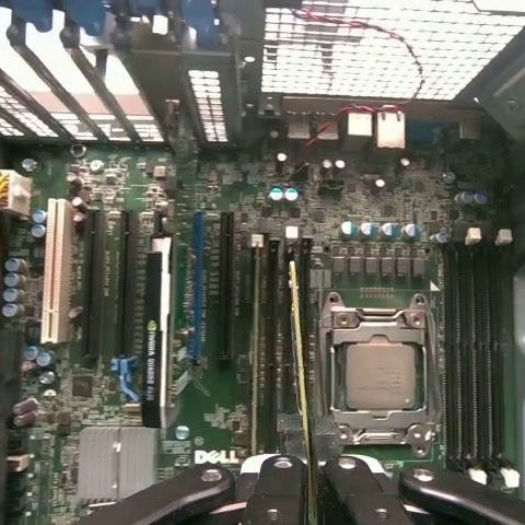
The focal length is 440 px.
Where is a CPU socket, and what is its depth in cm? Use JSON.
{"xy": [376, 363], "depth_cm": 26.8}
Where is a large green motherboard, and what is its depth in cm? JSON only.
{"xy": [348, 234], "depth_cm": 27.4}
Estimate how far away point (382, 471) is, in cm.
11.4
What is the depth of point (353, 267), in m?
0.273
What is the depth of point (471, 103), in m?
0.253
